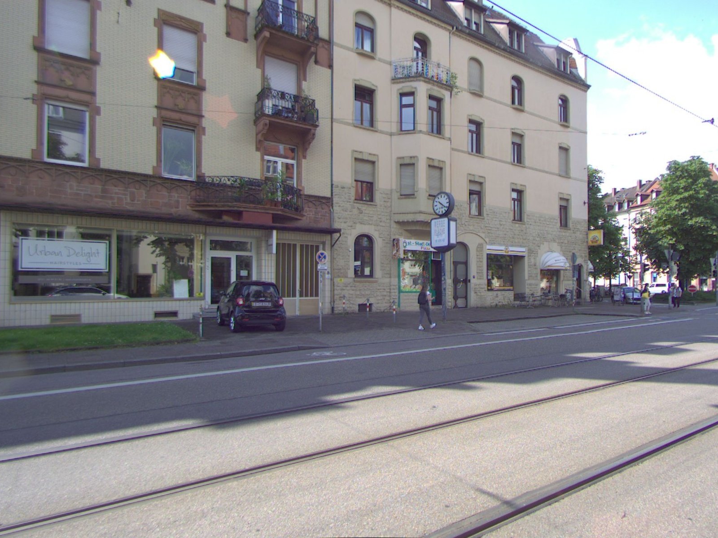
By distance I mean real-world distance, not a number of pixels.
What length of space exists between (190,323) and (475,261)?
16398 millimetres

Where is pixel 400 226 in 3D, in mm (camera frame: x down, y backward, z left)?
(-2063, -22152, -2116)

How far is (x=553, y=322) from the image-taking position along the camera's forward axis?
18.5 m

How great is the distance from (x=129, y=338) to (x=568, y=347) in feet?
34.4

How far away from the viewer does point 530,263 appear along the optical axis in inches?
1103

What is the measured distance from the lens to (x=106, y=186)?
15.4 m

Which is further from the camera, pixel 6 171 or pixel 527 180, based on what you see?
pixel 527 180

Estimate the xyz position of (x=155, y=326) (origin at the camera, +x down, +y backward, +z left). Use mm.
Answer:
(1482, -12076, 5456)

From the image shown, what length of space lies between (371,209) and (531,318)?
8.81 metres

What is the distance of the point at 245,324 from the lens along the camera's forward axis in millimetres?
14547

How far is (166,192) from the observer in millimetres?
16393

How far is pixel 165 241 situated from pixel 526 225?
68.7ft

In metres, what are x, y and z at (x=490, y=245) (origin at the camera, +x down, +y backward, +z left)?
(-1.37, -25.92, -7.80)

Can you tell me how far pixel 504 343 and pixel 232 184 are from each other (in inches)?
469

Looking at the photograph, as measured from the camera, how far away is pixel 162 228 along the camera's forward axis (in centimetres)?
1627

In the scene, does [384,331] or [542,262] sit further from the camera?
[542,262]

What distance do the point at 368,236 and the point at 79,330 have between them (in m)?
12.9

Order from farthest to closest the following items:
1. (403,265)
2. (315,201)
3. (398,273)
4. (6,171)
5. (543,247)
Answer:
(543,247) → (403,265) → (398,273) → (315,201) → (6,171)

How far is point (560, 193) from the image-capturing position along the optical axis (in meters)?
30.0

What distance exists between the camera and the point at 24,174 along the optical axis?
14.2m

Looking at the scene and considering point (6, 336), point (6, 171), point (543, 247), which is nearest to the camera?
point (6, 336)

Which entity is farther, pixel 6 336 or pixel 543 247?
pixel 543 247

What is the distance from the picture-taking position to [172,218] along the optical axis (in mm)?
16277
